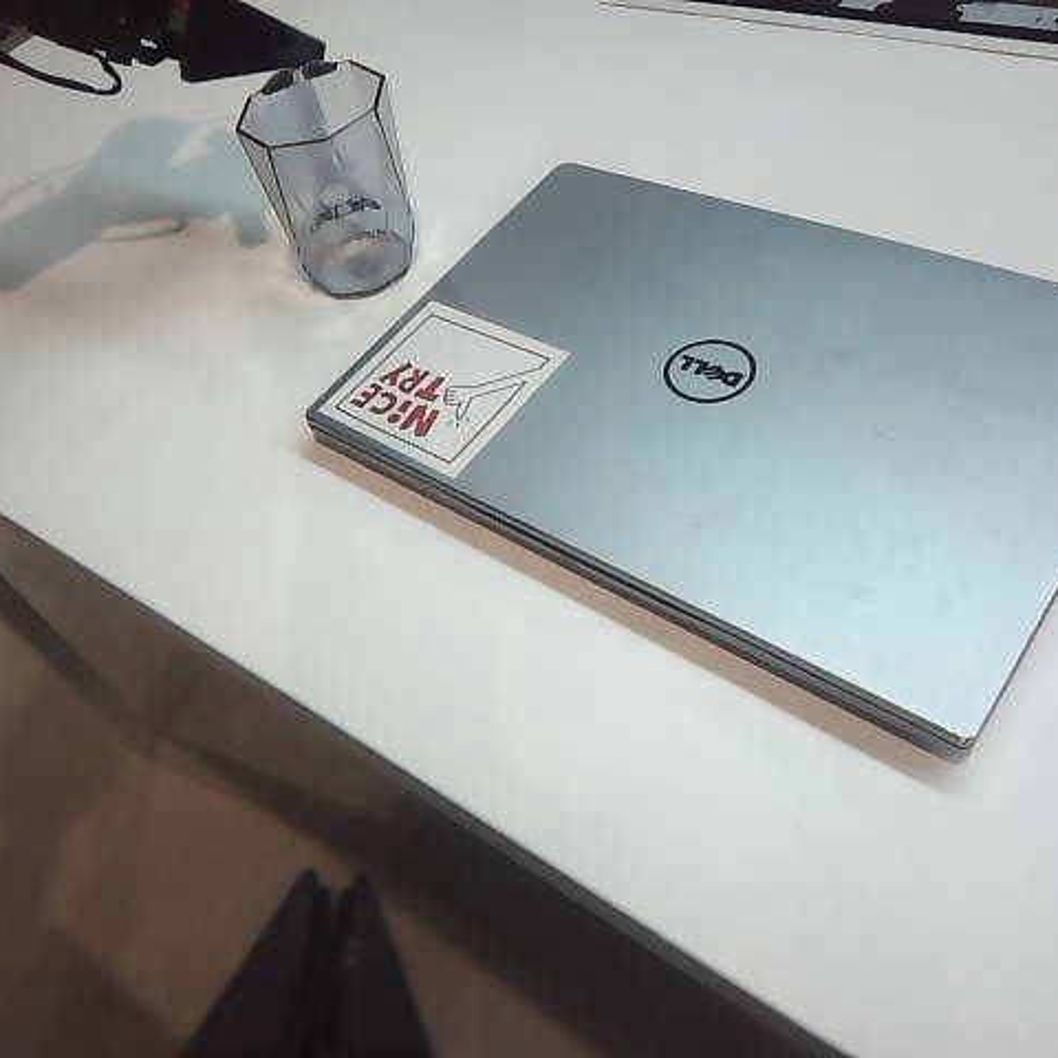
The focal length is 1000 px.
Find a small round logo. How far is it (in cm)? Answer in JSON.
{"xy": [710, 373], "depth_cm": 45.5}
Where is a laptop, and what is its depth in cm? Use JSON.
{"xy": [832, 446], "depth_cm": 41.6}
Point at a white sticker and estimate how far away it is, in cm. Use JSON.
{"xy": [450, 380], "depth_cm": 49.2}
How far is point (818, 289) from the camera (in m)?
0.473
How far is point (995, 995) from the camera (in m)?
0.302
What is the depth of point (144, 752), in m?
1.367
